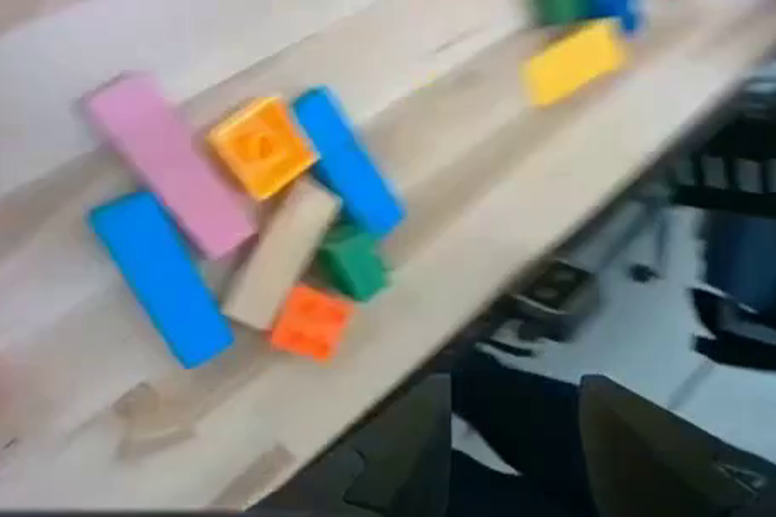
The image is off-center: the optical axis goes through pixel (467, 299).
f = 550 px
where's the pink bar relative to the fingertips? xyz in centimetres, axes x forward, y right, z down
(10.7, -12.6, -7.5)
